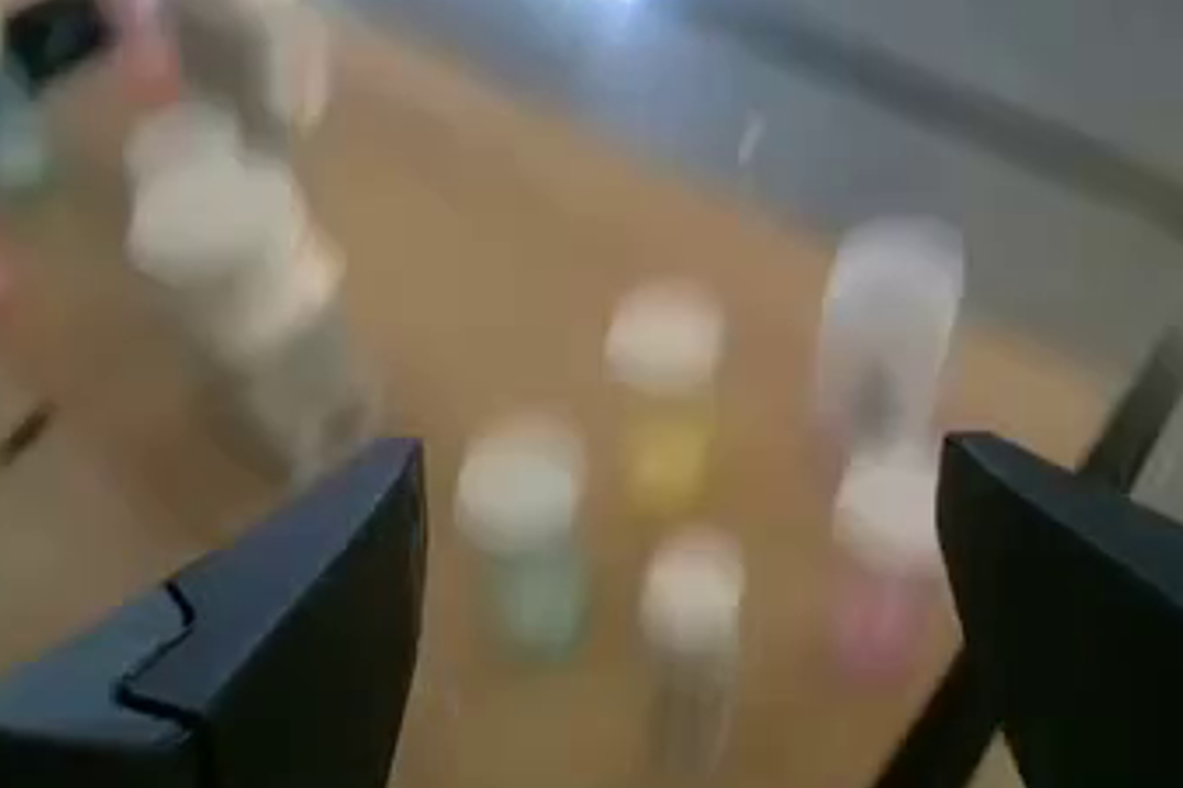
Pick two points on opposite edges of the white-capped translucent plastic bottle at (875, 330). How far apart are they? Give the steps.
Physical size ≈ 3.4 cm
Edges: (824, 320), (945, 344)
Size in the image = √((945 - 824)² + (344 - 320)²) = 123 px
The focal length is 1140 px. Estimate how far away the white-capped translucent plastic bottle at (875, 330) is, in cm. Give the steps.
Distance = focal length · physical size / size in the image = 1140 · 3.4 / 123 = 31.5 cm
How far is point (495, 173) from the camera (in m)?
0.404
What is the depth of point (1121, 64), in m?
2.026
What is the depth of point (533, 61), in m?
2.129
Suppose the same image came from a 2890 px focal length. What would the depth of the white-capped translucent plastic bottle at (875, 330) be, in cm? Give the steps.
Distance = focal length · physical size / size in the image = 2890 · 3.4 / 123 = 79.9 cm
